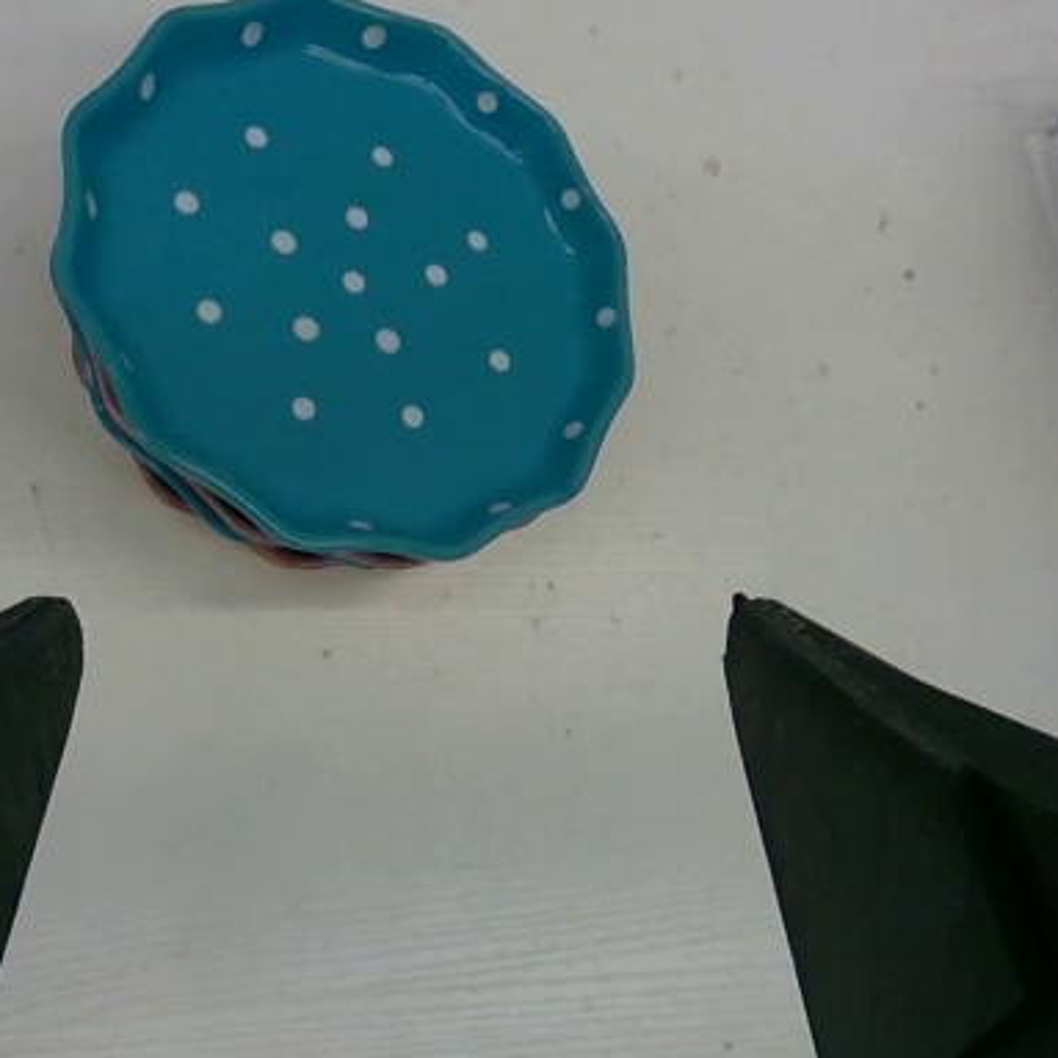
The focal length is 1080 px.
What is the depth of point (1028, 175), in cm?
53.1
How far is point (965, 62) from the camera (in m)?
0.533
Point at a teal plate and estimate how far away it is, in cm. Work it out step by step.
Location: (338, 258)
Edges: (195, 8), (490, 536)
Size in the image = √((490 − 195)² + (536 − 8)²) = 605 px
Physical size ≈ 18.9 cm
Depth = focal length × physical size ÷ size in the image = 1080 × 18.9 ÷ 605 = 33.7 cm
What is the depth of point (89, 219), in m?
0.316
